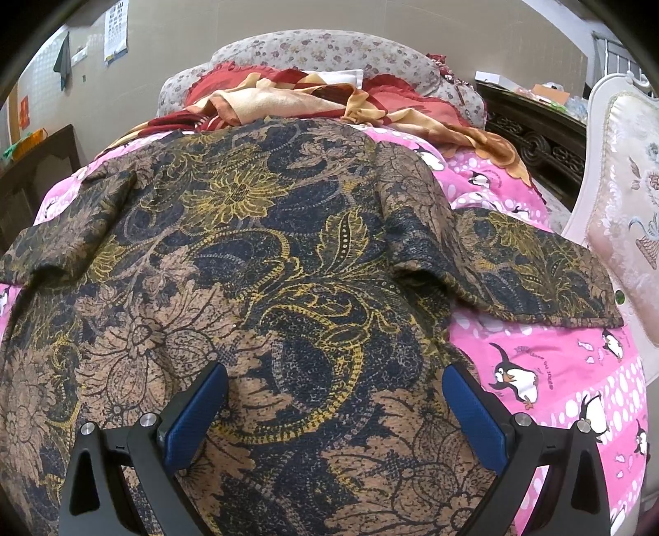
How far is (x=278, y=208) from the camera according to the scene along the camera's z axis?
0.621 feet

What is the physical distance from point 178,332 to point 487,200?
31.6 centimetres

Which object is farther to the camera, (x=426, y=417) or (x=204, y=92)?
(x=204, y=92)

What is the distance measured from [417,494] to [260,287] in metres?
0.137

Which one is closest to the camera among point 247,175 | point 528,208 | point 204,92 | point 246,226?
point 246,226

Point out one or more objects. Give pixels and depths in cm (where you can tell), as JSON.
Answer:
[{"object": "dark wooden table", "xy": [33, 163]}, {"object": "pink penguin bedspread", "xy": [547, 371]}, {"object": "short-sleeved shirt", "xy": [263, 264], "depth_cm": 15.9}, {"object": "white upholstered chair", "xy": [618, 198]}]

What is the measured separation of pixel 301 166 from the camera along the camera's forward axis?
209 millimetres

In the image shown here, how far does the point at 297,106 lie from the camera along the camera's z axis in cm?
30.9

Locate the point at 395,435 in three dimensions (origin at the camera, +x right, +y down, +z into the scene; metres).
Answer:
(0.029, 0.063, 0.098)

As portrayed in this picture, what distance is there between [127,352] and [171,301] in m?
0.044

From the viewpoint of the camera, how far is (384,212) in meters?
0.163

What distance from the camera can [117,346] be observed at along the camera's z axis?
0.373ft

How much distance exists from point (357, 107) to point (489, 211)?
0.887 ft

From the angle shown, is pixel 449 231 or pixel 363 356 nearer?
pixel 363 356

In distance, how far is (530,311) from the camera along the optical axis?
0.164 m

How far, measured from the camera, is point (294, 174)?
20.6 cm

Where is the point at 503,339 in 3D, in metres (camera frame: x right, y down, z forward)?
(0.131, 0.035, 0.159)

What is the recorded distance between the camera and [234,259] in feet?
0.524
